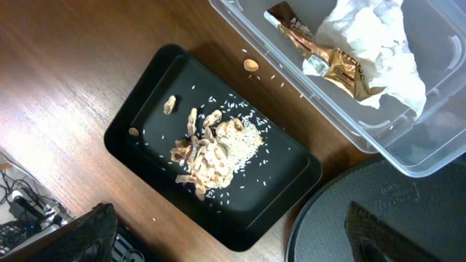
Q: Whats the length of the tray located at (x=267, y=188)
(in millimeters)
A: around 273 mm
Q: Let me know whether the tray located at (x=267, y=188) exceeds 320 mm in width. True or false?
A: False
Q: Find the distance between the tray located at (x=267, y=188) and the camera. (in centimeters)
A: Approximately 36.2 cm.
